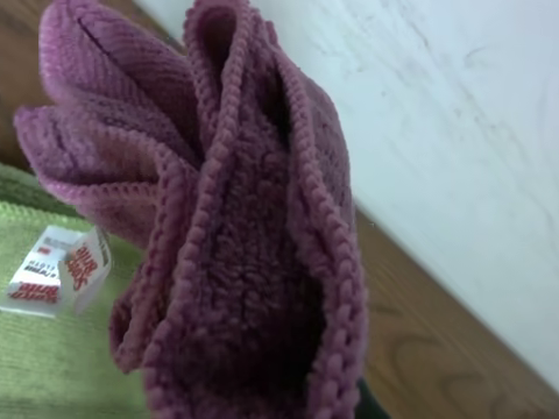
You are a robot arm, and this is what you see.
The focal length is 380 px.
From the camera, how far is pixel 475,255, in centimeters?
Roughly 42.8 cm from the viewpoint.
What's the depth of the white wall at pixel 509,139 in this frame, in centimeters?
The depth is 29.4 cm.
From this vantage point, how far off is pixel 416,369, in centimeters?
I'd say 42.2 cm.
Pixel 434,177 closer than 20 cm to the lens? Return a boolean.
False
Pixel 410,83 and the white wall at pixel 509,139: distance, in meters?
Roughly 0.094 m in a straight line.
